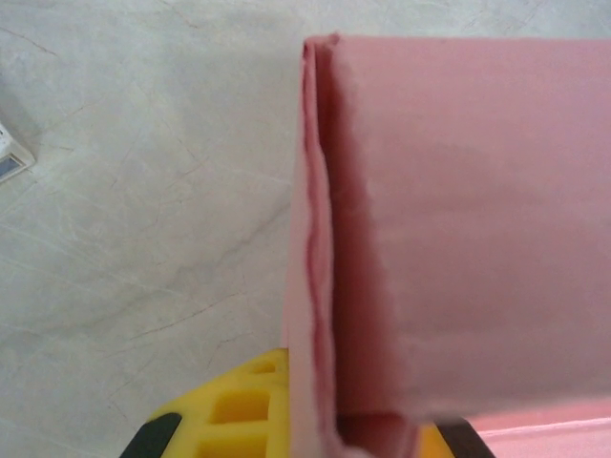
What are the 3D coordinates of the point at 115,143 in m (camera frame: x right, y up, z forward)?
(-0.077, 0.036, 0.156)

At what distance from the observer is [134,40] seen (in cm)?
17.0

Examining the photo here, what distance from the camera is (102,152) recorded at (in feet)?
0.505

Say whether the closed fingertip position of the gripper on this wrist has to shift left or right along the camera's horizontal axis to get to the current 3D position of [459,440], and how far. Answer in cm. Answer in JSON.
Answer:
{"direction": "right", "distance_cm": 2.3}

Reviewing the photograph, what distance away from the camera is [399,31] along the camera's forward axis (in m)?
0.198

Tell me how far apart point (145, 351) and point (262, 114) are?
11.1 centimetres

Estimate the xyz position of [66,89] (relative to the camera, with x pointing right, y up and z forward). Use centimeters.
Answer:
(-10.0, 6.0, 15.9)

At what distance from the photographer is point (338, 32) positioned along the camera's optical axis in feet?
0.625

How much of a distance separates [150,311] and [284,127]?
0.097 metres

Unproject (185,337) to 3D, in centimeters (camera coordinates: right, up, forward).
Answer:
(-4.3, -4.0, 14.1)

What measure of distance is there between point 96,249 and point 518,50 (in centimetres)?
23.4

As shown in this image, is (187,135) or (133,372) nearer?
(133,372)

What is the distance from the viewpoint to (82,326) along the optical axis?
0.136 m

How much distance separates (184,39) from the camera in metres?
0.175

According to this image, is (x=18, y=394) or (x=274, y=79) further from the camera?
(x=274, y=79)

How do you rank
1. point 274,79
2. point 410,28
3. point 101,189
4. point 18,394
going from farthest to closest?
point 410,28
point 274,79
point 101,189
point 18,394

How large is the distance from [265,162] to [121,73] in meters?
0.075

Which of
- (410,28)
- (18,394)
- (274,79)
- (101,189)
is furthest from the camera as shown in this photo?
(410,28)

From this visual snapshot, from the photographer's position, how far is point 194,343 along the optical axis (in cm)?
14.1

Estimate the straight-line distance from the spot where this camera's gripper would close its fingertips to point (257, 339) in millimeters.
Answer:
55

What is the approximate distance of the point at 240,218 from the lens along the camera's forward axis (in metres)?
0.156

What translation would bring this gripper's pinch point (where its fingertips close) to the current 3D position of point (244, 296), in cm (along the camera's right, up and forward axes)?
(-2.3, 0.9, 5.6)

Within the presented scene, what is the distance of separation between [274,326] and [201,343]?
0.028m

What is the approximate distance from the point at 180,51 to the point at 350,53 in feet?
0.264

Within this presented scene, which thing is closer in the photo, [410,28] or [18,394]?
[18,394]

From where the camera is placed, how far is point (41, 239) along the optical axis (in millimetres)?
141

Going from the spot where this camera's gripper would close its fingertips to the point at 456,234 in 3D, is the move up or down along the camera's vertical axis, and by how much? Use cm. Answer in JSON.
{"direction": "up", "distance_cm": 3.4}
